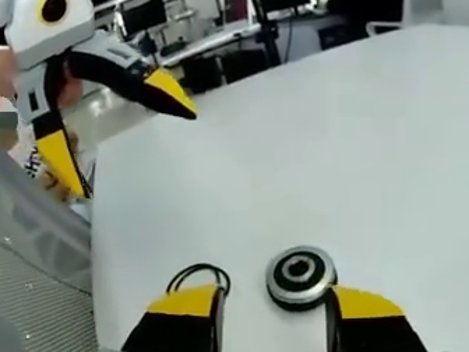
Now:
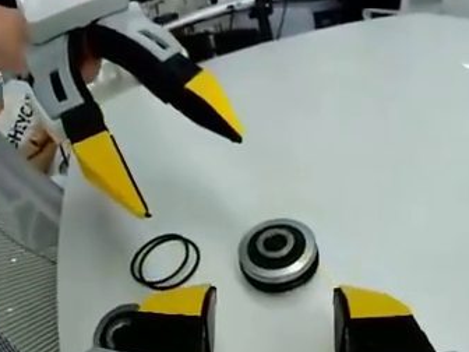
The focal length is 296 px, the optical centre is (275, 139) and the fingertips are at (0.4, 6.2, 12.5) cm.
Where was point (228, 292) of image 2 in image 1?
[254, 310]
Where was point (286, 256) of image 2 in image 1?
[308, 280]
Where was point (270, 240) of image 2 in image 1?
[293, 267]
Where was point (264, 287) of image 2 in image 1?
[288, 306]
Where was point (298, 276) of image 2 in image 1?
[319, 296]
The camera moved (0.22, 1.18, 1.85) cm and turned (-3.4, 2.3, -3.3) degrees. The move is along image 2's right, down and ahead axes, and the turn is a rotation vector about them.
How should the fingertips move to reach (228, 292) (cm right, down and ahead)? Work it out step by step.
In image 1: (254, 310)
Lens distortion: too large to triangulate
Depth ≈ 14.5 cm
Right of the camera ≈ -2.6 cm
Down from the camera ≈ 8.3 cm
From the fingertips = (right, down, depth) - fingertips = (-2.6, 8.3, 14.5) - (0.4, 6.2, 12.5) = (-3.0, 2.1, 2.0) cm
Would the fingertips close on that exact spot? no
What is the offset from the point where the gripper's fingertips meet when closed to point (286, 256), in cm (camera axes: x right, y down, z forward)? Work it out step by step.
In image 1: (308, 280)
Lens distortion: too large to triangulate
Depth ≈ 14.0 cm
Right of the camera ≈ 0.6 cm
Down from the camera ≈ 5.8 cm
From the fingertips = (right, down, depth) - fingertips = (0.6, 5.8, 14.0) - (0.4, 6.2, 12.5) = (0.2, -0.4, 1.5) cm
Would the fingertips close on that exact spot? maybe
